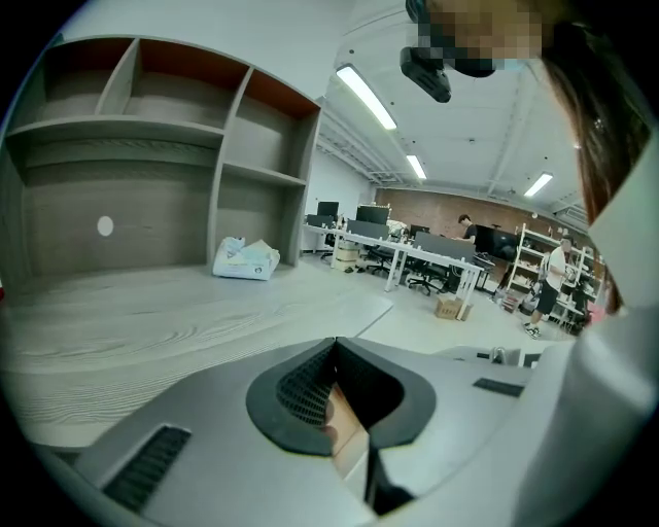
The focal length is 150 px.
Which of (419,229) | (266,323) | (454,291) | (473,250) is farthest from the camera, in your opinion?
(419,229)

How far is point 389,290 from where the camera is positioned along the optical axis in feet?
8.153

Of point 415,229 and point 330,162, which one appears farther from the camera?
point 415,229

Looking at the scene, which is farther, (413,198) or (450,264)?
(413,198)

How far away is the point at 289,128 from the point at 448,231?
5.168 meters

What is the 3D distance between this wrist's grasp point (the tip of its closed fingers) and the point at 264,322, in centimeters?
16.0

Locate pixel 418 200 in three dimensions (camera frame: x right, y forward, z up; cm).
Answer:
(284.8, 442.9, 199.1)

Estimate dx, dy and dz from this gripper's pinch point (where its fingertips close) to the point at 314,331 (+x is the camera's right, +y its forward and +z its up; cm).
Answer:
(-3.2, 11.4, -5.4)

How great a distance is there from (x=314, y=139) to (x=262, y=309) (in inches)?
20.31

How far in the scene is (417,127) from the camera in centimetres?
201.0

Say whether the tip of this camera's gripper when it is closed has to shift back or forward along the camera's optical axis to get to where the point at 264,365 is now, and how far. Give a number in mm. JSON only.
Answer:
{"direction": "back", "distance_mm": 42}

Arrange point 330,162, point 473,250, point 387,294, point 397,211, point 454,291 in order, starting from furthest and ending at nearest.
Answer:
1. point 397,211
2. point 330,162
3. point 454,291
4. point 387,294
5. point 473,250

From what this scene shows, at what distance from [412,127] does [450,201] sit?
113.11 inches

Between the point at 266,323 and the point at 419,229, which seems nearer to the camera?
the point at 266,323

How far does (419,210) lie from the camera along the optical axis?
446.0 cm

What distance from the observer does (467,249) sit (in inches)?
63.36

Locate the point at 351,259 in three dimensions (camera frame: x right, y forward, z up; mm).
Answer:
(450, 3255, 37)

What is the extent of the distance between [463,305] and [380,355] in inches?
95.56

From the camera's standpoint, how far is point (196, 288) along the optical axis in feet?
0.843

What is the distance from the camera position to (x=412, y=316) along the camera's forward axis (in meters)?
1.730

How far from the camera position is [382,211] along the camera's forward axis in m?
2.468

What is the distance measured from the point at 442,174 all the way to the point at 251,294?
5.190 meters

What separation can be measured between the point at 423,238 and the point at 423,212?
3166 millimetres

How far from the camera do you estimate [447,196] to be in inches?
152.66

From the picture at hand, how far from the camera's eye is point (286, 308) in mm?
271

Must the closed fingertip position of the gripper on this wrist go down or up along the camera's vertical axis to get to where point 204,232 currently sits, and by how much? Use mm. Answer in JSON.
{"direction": "up", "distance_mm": 139}

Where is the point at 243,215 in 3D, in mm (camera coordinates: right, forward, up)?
(-281, 453, 149)
